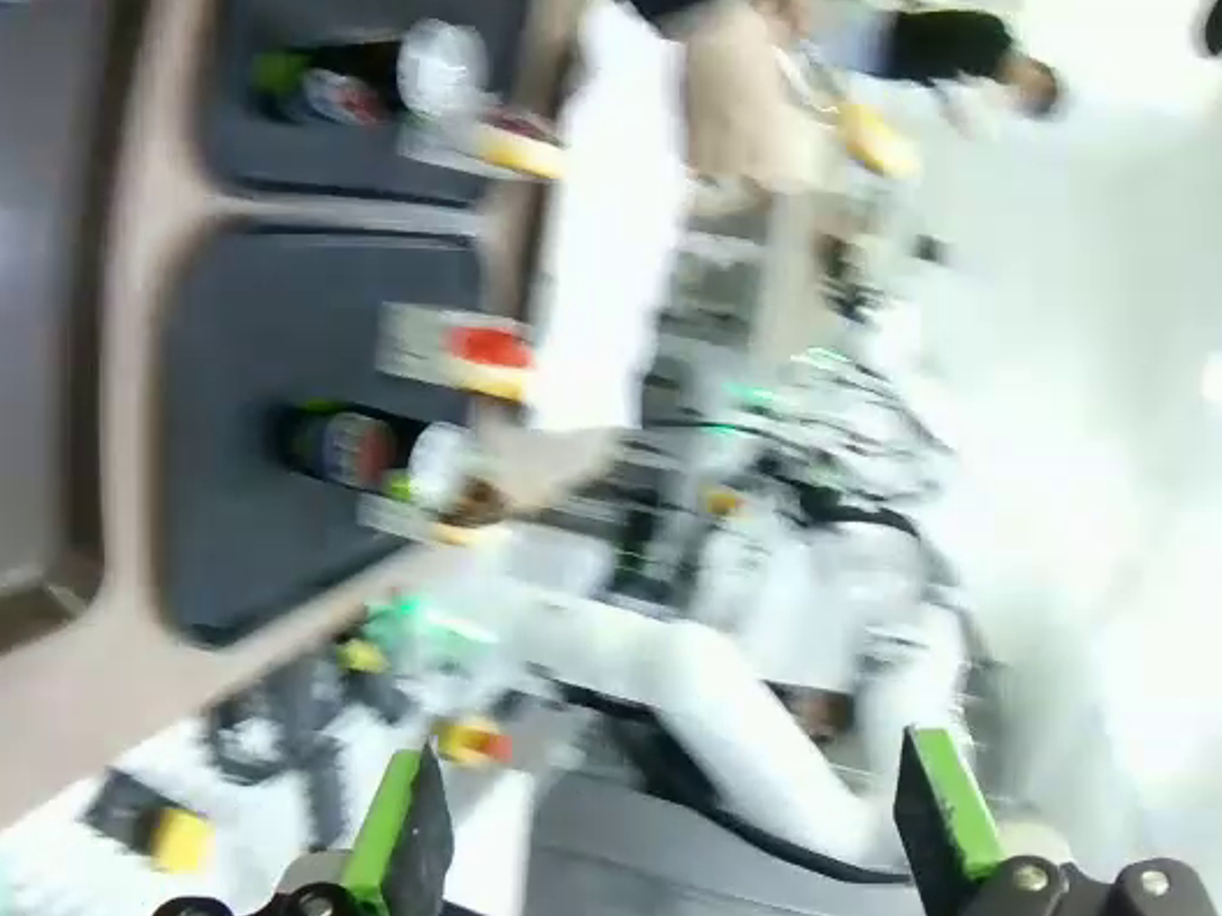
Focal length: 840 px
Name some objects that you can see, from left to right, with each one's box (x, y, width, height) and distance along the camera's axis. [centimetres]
black and yellow device: [83, 770, 130, 104]; 60.6 cm
black tray: [160, 230, 322, 417]; 45.6 cm
clear plastic cup: [397, 19, 90, 106]; 37.0 cm
yellow emergency stop button: [438, 717, 74, 48]; 115.1 cm
yellow emergency stop button: [703, 487, 39, 30]; 271.7 cm

